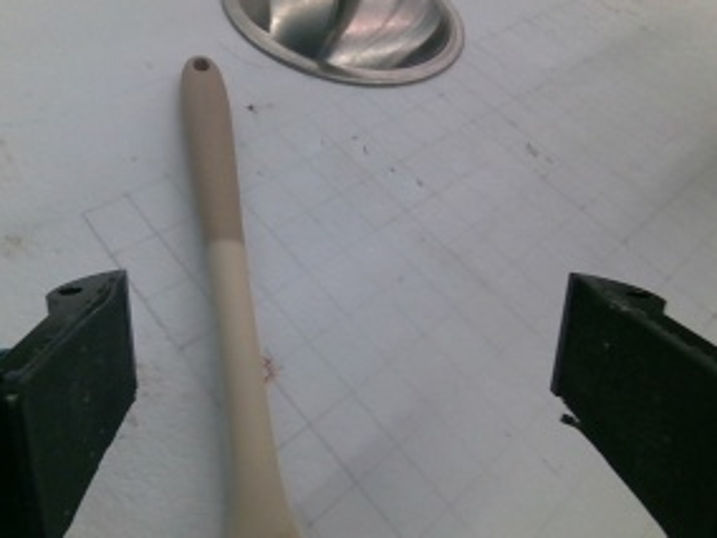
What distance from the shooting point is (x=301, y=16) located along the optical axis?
31.2cm

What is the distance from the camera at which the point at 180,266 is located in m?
0.204

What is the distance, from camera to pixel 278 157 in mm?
251

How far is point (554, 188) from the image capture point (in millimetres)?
285

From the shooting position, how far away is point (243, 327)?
0.194 meters

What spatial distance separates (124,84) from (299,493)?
20.4 centimetres

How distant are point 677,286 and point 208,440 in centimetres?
21.9

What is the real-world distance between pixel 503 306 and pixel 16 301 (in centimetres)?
18.6

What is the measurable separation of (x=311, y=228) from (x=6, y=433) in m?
0.177

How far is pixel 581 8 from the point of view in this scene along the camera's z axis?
409 millimetres

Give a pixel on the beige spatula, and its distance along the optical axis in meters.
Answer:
(223,263), 0.205 meters

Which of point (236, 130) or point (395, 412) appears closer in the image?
point (395, 412)

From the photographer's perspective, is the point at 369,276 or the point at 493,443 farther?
the point at 369,276

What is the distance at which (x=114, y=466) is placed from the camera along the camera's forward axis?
158mm

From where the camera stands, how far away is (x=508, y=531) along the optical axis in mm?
181

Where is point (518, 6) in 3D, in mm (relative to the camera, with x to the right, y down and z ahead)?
(108, -180, 392)

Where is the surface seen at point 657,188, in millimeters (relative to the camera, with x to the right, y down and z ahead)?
(154, -42, 306)

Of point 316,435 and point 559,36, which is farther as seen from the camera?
point 559,36
